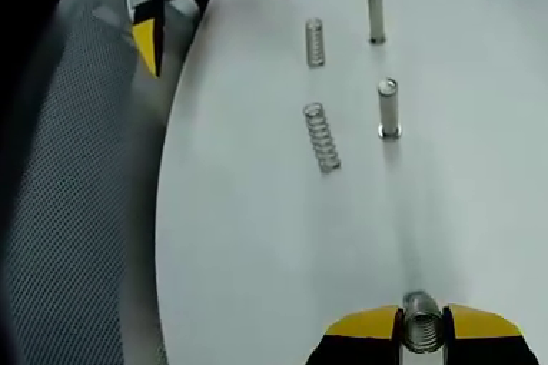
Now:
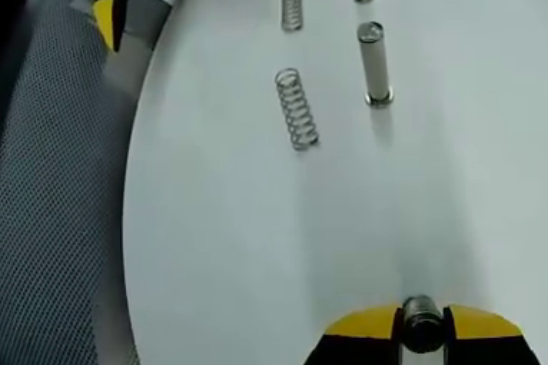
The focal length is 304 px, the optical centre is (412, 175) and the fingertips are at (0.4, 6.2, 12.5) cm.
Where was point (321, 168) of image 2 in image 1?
[340, 188]
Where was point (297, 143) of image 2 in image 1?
[323, 166]
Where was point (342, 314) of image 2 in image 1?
[343, 315]
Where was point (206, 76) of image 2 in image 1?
[237, 99]
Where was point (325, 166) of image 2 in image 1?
[343, 187]
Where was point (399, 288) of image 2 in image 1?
[403, 292]
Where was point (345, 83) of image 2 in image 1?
[361, 116]
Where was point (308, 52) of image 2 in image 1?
[329, 85]
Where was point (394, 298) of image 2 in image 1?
[395, 301]
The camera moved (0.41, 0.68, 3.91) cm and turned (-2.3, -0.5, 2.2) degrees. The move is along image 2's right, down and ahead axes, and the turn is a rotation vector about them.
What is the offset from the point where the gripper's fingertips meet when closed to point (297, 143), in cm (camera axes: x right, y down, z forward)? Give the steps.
In image 1: (323, 166)
Lens distortion: too large to triangulate
Depth: about 16.5 cm
Right of the camera: about -6.6 cm
Down from the camera: about -1.9 cm
From the fingertips = (right, down, depth) - fingertips = (-6.6, -1.9, 16.5) - (0.4, 6.2, 12.5) = (-7.0, -8.1, 4.0) cm
Between the fingers? no
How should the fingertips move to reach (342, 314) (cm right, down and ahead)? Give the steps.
In image 1: (343, 315)
Lens distortion: too large to triangulate
Depth: about 13.8 cm
Right of the camera: about -3.5 cm
Down from the camera: about 6.9 cm
From the fingertips = (right, down, depth) - fingertips = (-3.5, 6.9, 13.8) - (0.4, 6.2, 12.5) = (-3.9, 0.7, 1.3) cm
Between the fingers? maybe
